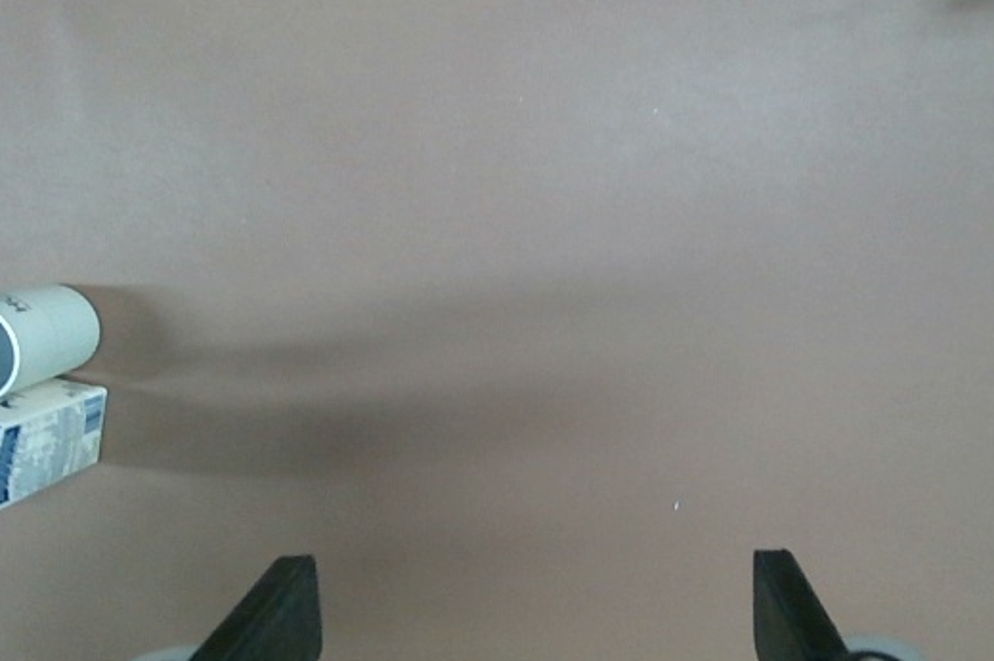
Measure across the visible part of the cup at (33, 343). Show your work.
True size ~ 7.7 cm
Endpoints: (27, 288), (38, 383)
Apparent size = sqrt((38 - 27)**2 + (383 - 288)**2) = 96 px
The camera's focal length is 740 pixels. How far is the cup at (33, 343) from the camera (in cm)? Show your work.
Depth = focal length * true size / apparent size = 740 * 7.7 / 96 = 59.4 cm
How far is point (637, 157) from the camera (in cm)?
59.4
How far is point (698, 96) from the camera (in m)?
0.58
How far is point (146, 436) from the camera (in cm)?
65.1
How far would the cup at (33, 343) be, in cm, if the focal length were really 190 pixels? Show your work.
Depth = focal length * true size / apparent size = 190 * 7.7 / 96 = 15.2 cm
